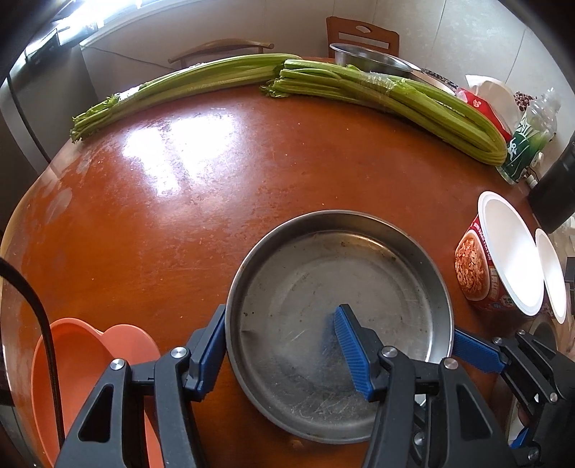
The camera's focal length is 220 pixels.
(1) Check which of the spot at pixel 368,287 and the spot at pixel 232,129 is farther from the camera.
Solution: the spot at pixel 232,129
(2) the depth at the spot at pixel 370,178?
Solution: about 0.187m
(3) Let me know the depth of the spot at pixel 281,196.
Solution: about 0.170m
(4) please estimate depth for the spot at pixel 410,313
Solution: about 0.128m
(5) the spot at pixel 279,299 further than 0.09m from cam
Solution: yes
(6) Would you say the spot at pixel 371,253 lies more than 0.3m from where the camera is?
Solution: no
